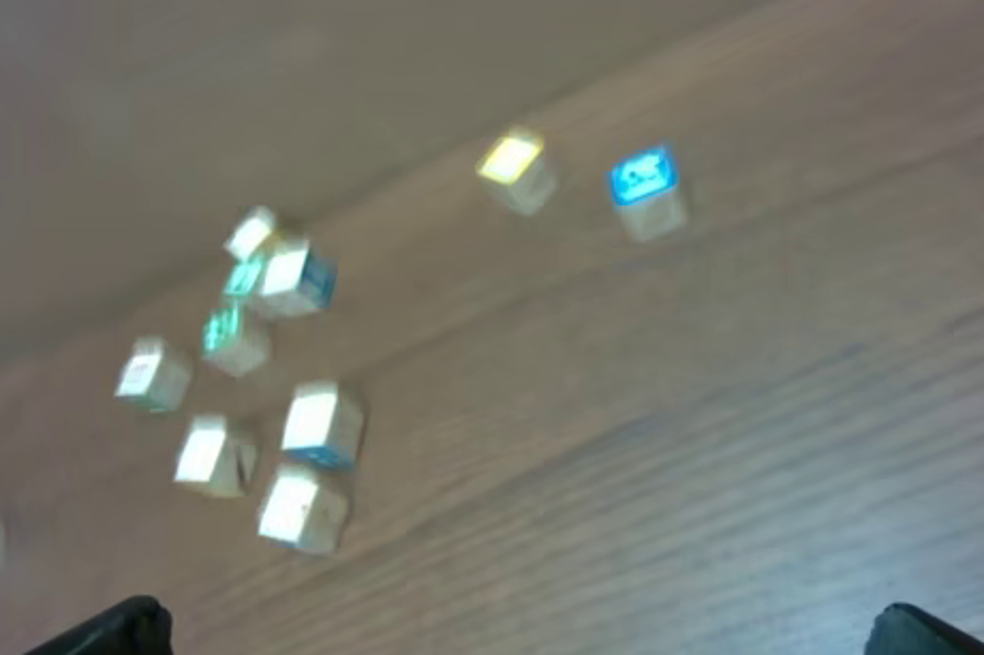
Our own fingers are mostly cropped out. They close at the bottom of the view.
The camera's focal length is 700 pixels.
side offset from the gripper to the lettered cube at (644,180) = right 2in
